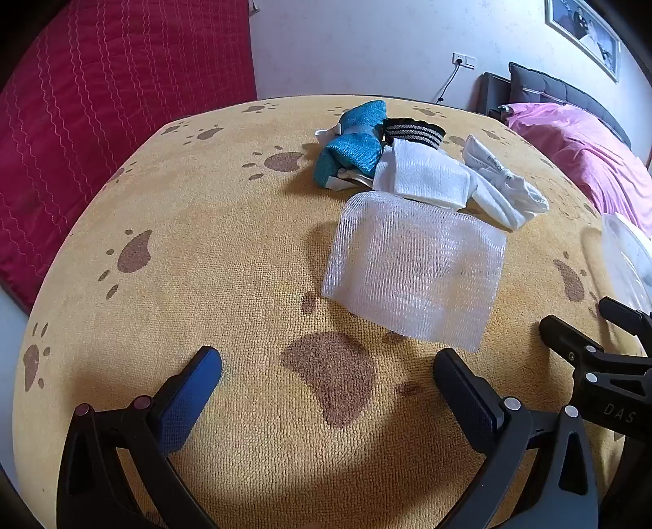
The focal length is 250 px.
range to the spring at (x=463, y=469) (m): not found
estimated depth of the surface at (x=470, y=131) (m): 0.320
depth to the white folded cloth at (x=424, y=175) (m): 0.154
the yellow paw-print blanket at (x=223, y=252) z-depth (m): 0.151
